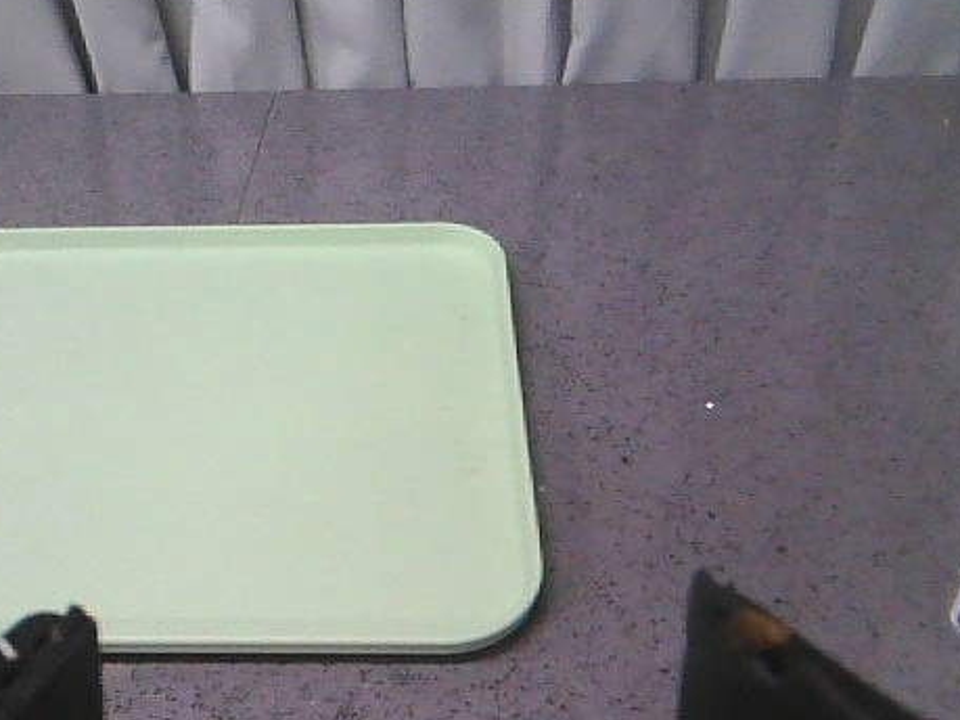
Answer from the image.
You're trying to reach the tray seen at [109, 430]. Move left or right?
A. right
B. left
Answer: B
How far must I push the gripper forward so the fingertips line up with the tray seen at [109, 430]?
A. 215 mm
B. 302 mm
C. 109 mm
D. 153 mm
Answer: B
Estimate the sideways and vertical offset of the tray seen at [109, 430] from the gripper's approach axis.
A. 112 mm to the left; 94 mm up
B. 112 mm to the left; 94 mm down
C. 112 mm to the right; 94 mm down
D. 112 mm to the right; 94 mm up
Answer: B
